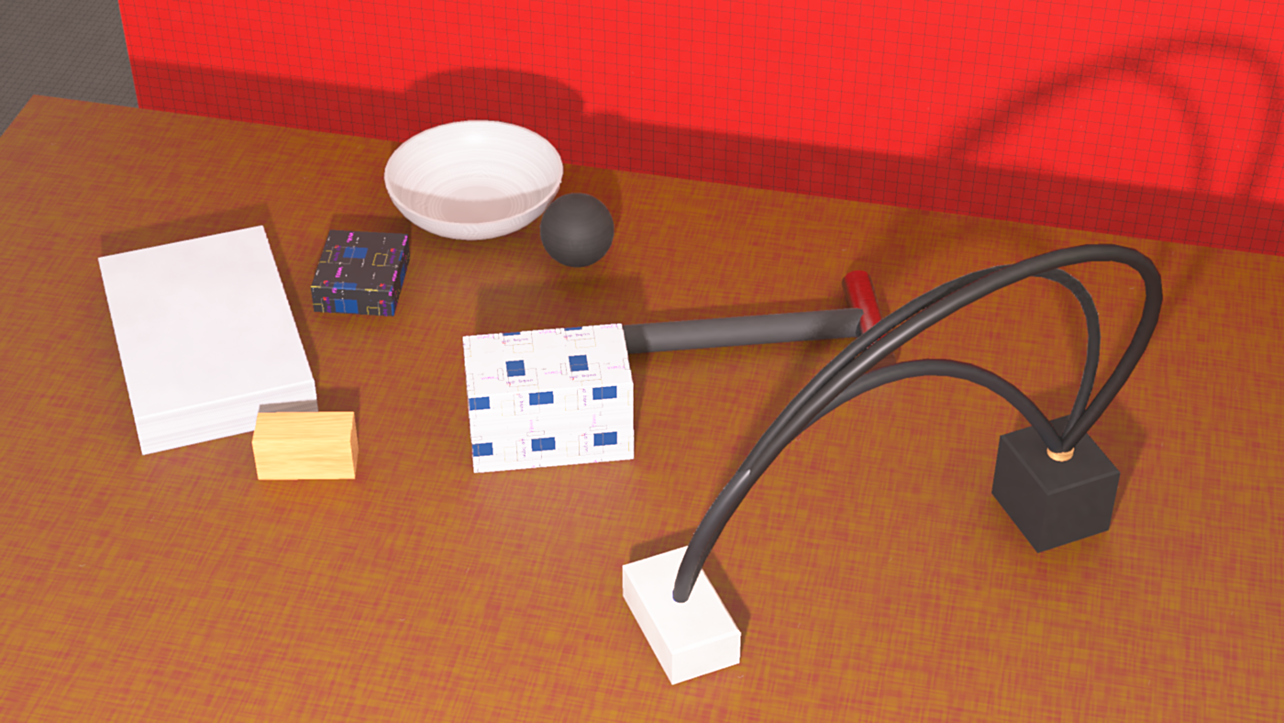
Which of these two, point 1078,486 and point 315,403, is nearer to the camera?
point 1078,486

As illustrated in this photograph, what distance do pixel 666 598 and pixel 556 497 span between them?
0.17 metres

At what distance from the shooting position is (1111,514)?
5.388 feet

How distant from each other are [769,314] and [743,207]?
156 mm

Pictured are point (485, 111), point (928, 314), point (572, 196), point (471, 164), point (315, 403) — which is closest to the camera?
point (928, 314)

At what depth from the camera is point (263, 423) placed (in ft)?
5.54

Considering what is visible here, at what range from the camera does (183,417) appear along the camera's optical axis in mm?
1712

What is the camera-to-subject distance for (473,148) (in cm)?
200.9

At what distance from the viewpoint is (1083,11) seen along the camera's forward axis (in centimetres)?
205.7

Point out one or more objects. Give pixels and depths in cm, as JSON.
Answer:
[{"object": "hammer", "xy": [767, 326], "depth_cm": 180.9}]

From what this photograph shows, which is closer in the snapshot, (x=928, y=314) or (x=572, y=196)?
(x=928, y=314)

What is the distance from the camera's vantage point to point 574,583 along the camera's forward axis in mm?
1616

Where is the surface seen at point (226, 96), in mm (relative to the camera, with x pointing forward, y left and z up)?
(2361, 465, 296)

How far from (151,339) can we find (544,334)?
13.30 inches

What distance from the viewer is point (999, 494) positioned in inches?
65.85

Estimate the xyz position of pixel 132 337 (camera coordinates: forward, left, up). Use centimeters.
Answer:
(177.3, 42.8, 2.0)

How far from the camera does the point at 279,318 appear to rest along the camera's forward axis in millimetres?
1790

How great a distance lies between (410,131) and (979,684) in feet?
3.48
